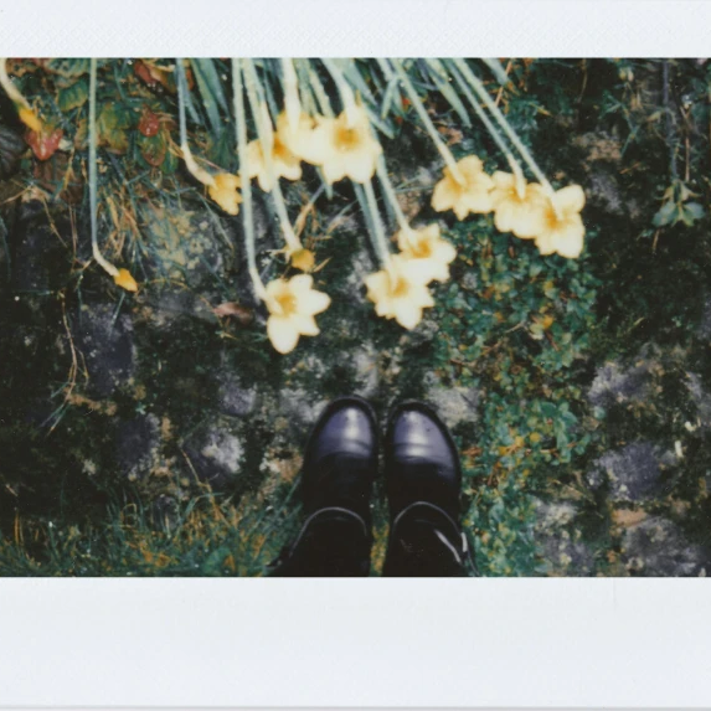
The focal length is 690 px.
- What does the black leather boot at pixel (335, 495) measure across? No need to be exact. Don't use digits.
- Ninety millimetres
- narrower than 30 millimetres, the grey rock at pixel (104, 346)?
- No
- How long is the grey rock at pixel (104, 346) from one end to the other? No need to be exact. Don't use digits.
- One hundred eighteen millimetres
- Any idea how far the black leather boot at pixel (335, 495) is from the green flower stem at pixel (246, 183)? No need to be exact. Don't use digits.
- Four hundred twenty millimetres
